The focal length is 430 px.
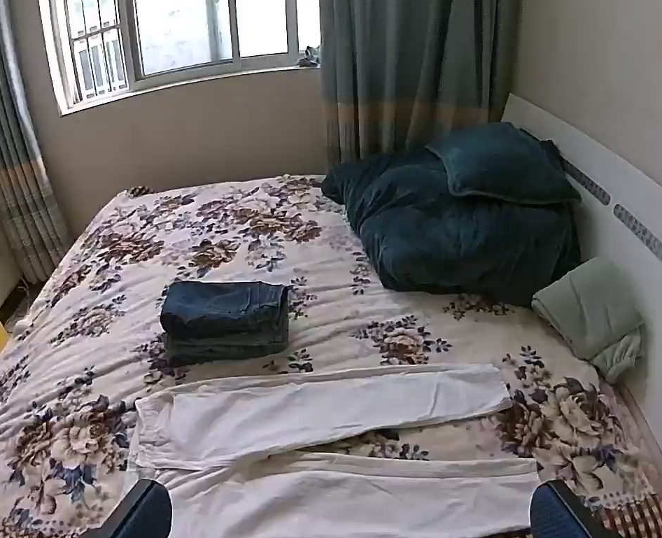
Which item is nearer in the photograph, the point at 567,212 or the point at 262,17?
the point at 567,212

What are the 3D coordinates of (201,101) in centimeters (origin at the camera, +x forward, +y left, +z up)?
(190.3, 61.0, 83.1)

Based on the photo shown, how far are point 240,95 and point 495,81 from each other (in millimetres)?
1141

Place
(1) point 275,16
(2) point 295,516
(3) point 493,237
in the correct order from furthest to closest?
1. (1) point 275,16
2. (3) point 493,237
3. (2) point 295,516

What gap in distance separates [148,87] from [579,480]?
7.516 feet

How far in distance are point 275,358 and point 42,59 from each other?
6.667 ft

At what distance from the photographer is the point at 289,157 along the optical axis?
207.8 centimetres

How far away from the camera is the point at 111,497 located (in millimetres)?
659

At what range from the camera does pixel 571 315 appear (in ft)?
3.082

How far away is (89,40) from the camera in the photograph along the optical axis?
5.813 ft

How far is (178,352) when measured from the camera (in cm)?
96.4

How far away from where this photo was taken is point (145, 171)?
2.088 meters

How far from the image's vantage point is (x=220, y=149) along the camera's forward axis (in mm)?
2044

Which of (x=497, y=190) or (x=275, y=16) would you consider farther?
(x=275, y=16)

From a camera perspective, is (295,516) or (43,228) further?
(43,228)

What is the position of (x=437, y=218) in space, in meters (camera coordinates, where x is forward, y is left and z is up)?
(1.148, -0.284, 0.143)

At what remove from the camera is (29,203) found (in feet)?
6.415

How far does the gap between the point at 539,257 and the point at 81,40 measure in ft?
7.623

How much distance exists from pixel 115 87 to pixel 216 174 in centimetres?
77.6

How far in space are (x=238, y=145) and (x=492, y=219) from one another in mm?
1376

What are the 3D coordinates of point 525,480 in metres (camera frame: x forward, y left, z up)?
(0.659, -0.359, -0.374)

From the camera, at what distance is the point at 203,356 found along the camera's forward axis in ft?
3.178

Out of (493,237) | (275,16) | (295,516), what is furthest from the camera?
(275,16)
